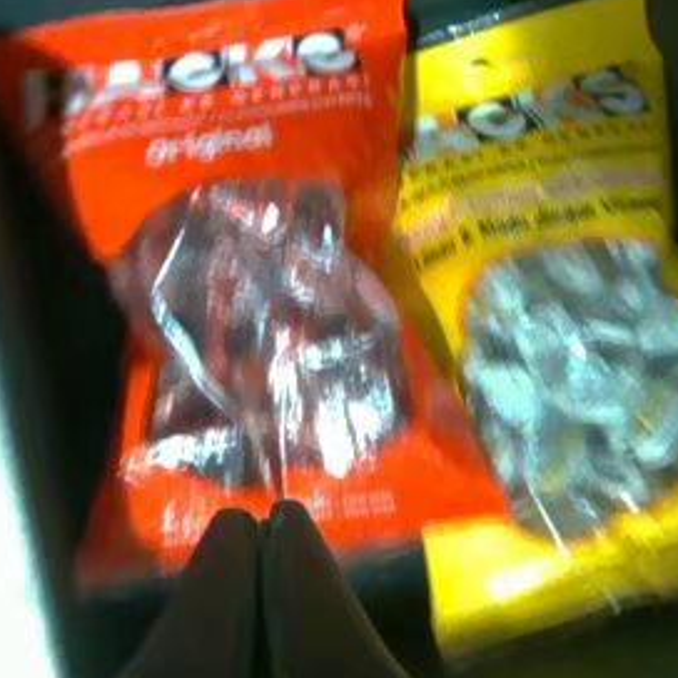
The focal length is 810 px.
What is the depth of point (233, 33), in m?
0.204
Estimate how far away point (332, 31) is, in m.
0.213
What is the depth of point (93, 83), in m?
0.202
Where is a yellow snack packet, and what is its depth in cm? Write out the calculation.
Location: (666, 484)
Endpoints: (505, 23), (665, 595)
Size in pixels = √((665 − 505)² + (595 − 23)²) = 594 px
Physical size ≈ 16.1 cm
Distance = focal length × physical size / size in pixels = 810 × 16.1 / 594 = 22.0 cm
